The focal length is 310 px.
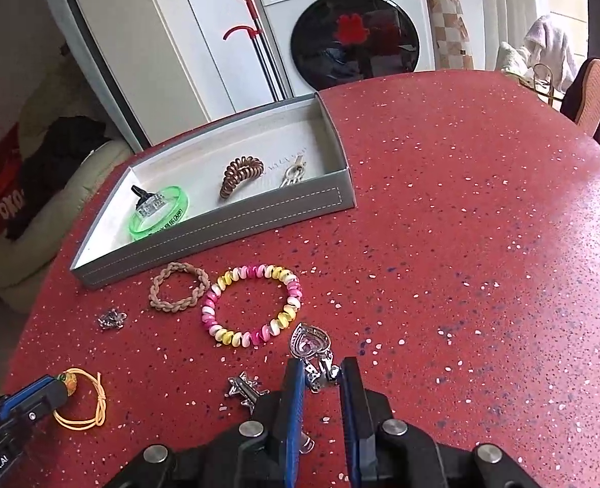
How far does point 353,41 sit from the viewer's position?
1.024m

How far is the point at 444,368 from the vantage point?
0.463 feet

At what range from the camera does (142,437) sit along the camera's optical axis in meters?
0.158

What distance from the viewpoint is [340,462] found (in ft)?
0.405

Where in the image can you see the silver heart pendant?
(309, 341)

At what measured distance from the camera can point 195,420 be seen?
15.9cm

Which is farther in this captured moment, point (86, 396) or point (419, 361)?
point (86, 396)

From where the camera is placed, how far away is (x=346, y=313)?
0.599ft

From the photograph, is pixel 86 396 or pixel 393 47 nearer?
pixel 86 396

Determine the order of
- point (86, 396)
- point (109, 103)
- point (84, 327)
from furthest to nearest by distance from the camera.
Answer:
point (109, 103), point (84, 327), point (86, 396)

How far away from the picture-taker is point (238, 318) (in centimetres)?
20.3

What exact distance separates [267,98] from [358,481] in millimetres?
1400

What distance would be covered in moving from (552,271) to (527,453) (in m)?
0.118

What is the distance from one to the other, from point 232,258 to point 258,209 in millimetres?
44

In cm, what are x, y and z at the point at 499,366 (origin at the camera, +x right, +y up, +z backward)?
(10.5, -6.1, -13.1)

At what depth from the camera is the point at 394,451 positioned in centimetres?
6.2

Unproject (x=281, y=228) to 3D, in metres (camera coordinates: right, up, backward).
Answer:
(-0.015, 0.012, -0.254)

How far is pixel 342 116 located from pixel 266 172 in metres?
0.143
